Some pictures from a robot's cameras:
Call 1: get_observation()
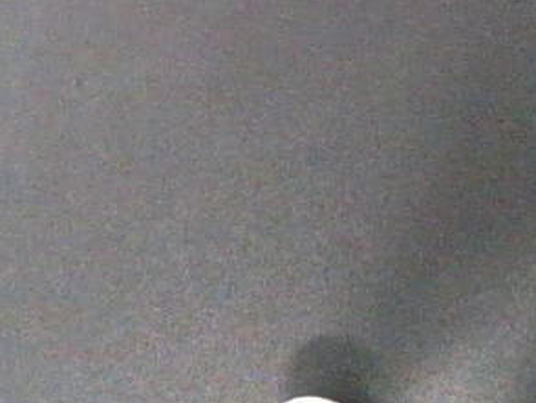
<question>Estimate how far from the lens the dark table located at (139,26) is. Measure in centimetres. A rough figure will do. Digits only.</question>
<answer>14</answer>
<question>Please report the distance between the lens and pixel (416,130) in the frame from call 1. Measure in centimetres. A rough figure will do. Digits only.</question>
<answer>12</answer>
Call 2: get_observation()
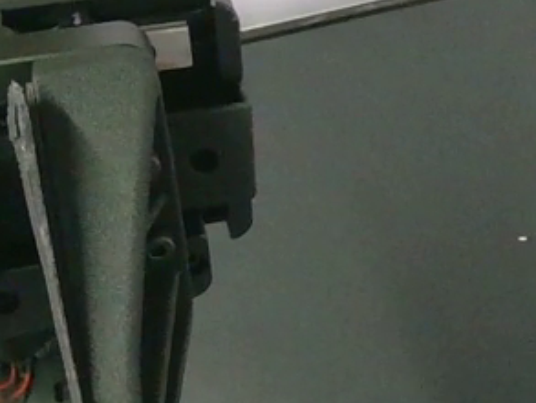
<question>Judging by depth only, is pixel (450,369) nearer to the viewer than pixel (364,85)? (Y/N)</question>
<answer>Y.</answer>
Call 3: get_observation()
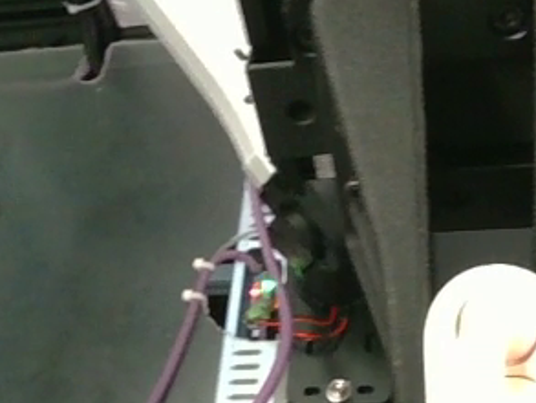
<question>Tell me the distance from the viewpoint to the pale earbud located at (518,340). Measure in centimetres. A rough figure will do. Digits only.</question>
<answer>11</answer>
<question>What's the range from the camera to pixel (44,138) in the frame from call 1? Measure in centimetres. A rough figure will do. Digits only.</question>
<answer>15</answer>
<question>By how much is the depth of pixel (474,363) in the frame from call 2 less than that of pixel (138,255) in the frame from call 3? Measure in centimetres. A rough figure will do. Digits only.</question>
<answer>12</answer>
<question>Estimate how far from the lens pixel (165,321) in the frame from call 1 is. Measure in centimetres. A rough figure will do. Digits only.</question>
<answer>14</answer>
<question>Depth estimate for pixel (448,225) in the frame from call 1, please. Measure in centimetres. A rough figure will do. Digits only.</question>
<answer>12</answer>
